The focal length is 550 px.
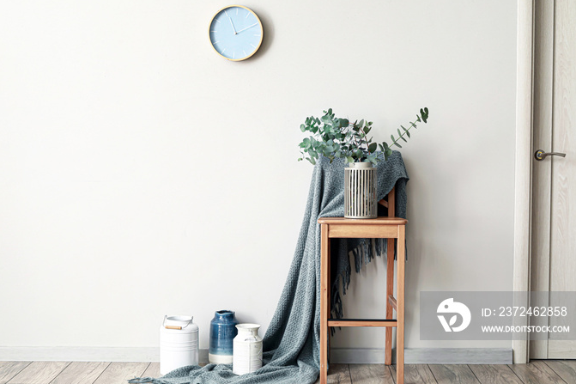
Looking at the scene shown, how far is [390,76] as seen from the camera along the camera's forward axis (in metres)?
2.33

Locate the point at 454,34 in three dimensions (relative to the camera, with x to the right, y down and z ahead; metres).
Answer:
(0.70, -0.66, 2.31)

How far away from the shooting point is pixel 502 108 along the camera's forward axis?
2333mm

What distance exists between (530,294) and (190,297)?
147 centimetres

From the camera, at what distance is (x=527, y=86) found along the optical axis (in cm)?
231

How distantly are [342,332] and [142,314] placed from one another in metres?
0.86

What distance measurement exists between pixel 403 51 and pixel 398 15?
149 millimetres

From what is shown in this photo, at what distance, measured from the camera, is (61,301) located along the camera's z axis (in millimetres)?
2380

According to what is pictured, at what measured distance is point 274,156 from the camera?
7.71 feet

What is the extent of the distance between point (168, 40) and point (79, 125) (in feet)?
1.74

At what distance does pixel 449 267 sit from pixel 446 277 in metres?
0.05

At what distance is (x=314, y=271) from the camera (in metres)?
2.22

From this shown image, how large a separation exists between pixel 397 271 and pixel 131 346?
3.87ft

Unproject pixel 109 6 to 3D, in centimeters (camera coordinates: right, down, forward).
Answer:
(-76, -79, 233)

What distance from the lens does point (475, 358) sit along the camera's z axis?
93.2 inches

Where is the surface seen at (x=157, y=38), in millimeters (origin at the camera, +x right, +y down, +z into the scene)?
(-555, -654, 2330)

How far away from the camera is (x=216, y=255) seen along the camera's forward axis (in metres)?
2.37

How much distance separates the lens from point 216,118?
2.34 metres
